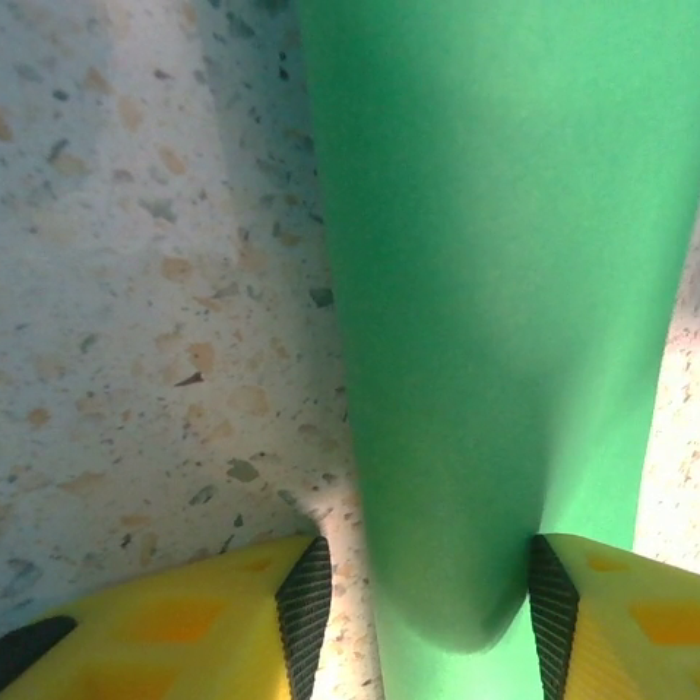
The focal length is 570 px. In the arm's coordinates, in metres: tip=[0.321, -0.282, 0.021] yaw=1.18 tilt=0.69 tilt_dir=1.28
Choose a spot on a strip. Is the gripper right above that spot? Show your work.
Strip: at (507, 293)
Where the gripper would land: (388, 524)
Offset right in the image ≈ 0.001 m
Offset up in the image ≈ 0.048 m
Image right, in the arm's axes = (cos(yaw), sin(yaw)) = (cos(1.18), sin(1.18)) = (0.381, 0.925)
Image up, in the arm's axes = (-sin(yaw), cos(yaw)) = (-0.925, 0.381)
Move = offset right × image right + offset up × image up = 0.001 × (0.381, 0.925) + 0.048 × (-0.925, 0.381) = (-0.044, 0.019) m
New position = tip + move = (0.321, -0.282) + (-0.044, 0.019) = (0.277, -0.263) m
Length of the move = √((-0.044)² + 0.019²) = 0.048 m
Lined up (within 0.02 m)? 0.048 ≥ 0.02, so no
